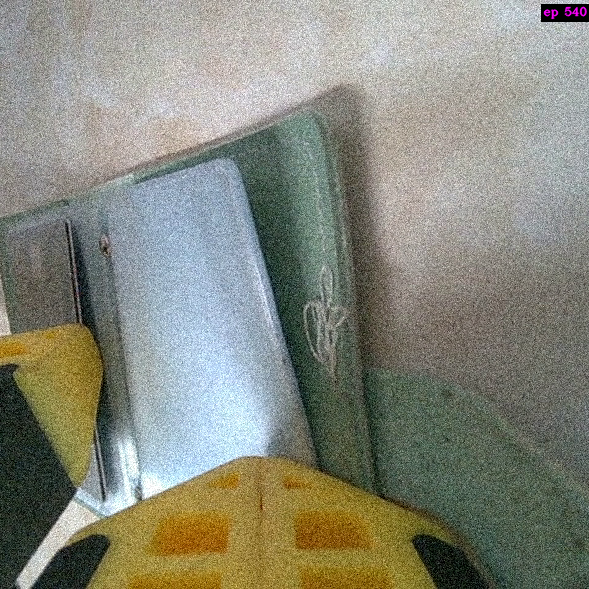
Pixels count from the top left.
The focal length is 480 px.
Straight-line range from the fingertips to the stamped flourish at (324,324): 4 cm.
